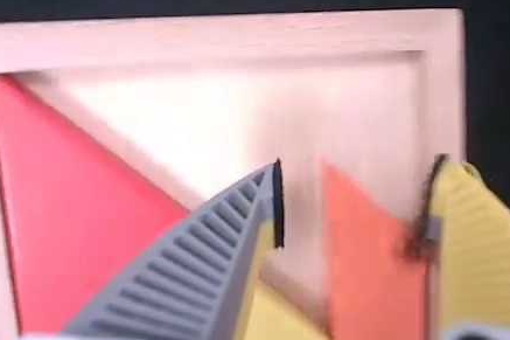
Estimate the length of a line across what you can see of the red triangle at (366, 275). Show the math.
Actual span ≈ 2.7 cm
Endpoints: (330, 277), (426, 272)
Apparent span = √((426 - 330)² + (277 - 272)²) = 96 px
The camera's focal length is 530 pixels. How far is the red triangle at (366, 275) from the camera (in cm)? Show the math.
Depth = focal length × actual span / apparent span = 530 × 2.7 / 96 = 14.9 cm
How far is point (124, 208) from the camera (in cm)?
12.4
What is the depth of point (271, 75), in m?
0.13
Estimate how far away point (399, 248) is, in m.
0.14
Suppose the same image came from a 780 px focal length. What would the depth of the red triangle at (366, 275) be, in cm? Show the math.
Depth = focal length × actual span / apparent span = 780 × 2.7 / 96 = 21.9 cm
